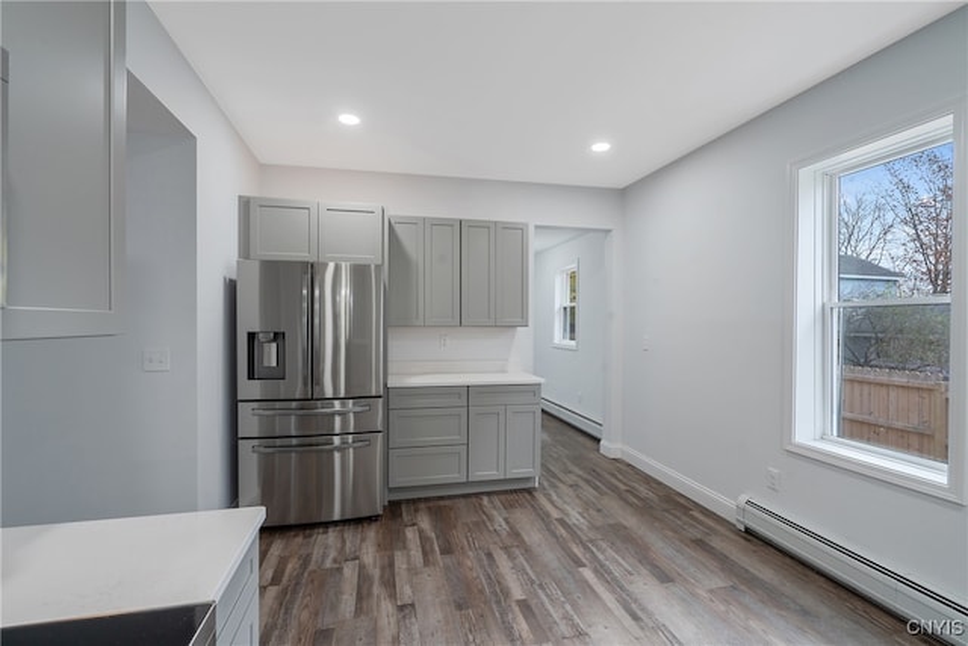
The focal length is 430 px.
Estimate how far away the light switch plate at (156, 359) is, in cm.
222.5
